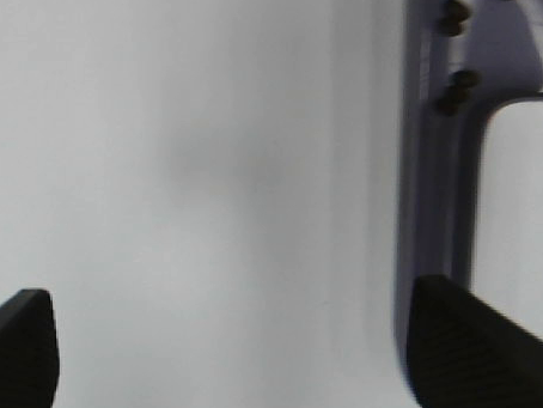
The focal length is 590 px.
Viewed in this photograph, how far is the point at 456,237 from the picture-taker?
0.955ft

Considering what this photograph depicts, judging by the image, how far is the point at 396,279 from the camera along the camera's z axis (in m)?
0.295

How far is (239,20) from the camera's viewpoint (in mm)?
263

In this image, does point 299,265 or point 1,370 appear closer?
point 1,370

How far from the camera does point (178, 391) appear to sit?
304mm

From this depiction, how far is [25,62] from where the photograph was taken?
0.262 metres

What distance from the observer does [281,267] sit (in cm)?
29.0

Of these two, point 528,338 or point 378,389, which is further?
point 378,389

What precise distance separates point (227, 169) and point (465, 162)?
111 mm

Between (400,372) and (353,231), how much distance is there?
7.6cm

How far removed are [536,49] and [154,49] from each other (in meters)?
0.171

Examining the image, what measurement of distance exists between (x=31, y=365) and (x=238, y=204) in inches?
7.17

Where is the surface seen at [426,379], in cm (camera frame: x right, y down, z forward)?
(2.9, 3.3, 11.7)

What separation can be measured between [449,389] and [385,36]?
0.635 ft

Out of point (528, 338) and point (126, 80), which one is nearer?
point (528, 338)

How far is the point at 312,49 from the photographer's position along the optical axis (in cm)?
26.7

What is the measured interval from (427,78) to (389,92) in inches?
0.71

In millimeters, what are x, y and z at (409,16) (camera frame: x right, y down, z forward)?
(62, -84, 266)

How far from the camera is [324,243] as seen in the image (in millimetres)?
289

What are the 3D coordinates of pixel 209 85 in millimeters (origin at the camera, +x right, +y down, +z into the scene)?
(-28, -55, 269)

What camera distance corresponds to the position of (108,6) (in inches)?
10.17
